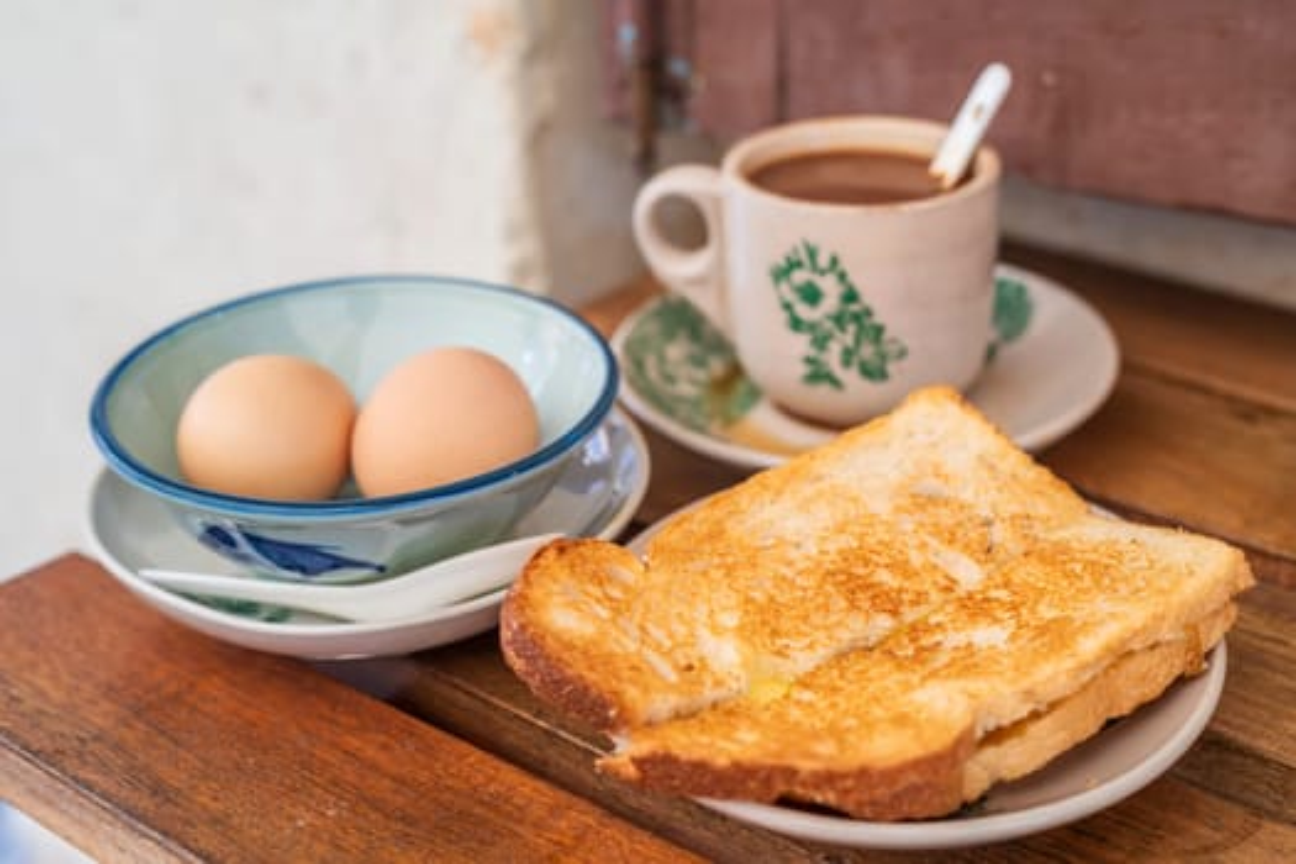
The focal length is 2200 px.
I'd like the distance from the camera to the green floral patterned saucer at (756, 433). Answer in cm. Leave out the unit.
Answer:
63.8
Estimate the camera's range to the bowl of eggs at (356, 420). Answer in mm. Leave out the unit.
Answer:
565
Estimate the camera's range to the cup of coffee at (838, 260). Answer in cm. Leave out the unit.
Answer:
60.0
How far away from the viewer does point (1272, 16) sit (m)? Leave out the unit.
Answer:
0.642
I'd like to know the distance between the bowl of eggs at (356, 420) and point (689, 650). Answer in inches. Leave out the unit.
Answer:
5.1
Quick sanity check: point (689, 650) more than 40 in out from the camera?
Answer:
no
